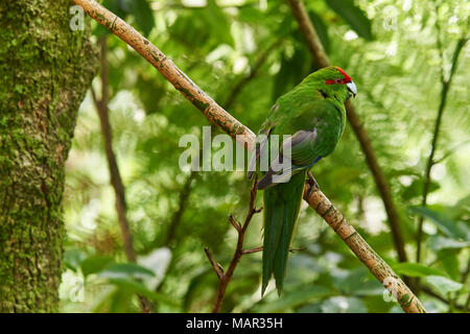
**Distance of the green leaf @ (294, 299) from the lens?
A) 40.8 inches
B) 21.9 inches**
A

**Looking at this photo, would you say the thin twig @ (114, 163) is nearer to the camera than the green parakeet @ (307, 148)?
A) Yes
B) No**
B

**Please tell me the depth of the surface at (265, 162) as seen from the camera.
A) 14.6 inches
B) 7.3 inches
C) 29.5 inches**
C

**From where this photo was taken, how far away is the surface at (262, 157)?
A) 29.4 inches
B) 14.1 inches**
A

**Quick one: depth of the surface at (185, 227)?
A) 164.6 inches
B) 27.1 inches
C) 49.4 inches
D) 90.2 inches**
C

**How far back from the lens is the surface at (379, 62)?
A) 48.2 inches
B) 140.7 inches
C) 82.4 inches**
A

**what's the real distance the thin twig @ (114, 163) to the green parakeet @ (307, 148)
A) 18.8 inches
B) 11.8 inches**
A

